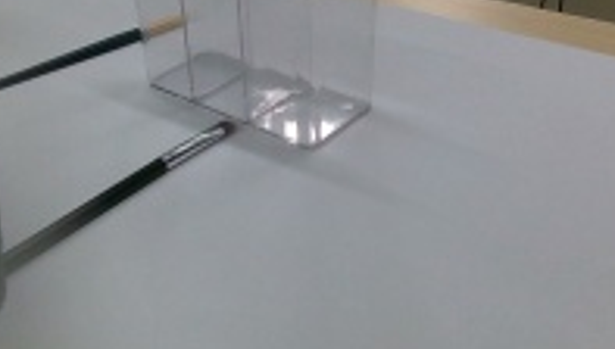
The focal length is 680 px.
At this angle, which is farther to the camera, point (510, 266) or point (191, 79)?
point (191, 79)

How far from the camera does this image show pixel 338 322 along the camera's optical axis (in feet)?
0.821

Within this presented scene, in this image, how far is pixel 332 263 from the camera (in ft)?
0.903

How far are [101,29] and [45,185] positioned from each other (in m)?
0.191

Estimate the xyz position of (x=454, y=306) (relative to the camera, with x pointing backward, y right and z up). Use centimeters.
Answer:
(-25.6, 5.3, -4.8)

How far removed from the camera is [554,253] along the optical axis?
10.96 inches

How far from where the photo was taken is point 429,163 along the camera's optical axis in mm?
331

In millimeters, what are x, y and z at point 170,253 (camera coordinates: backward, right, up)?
(-281, -57, -33)

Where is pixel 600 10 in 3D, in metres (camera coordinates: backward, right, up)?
(-1.504, 0.639, 0.360)

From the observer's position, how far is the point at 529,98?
38.1cm

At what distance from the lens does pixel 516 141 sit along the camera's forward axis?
1.130 feet

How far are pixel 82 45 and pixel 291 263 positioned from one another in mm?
263

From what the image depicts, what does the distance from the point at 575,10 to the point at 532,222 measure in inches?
54.63

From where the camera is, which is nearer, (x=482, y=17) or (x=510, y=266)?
(x=510, y=266)

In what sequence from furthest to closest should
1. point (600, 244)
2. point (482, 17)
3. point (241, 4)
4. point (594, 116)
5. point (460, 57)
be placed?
point (482, 17) > point (460, 57) > point (594, 116) > point (241, 4) > point (600, 244)

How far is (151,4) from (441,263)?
0.209 m

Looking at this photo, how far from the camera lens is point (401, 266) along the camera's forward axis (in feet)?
0.898

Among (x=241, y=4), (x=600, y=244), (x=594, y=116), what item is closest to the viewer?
(x=600, y=244)

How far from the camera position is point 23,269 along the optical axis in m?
0.273

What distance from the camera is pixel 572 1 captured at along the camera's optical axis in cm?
152.4

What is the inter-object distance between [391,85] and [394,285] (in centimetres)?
16.1

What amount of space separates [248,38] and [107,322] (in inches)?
5.89

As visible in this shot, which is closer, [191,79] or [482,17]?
[191,79]
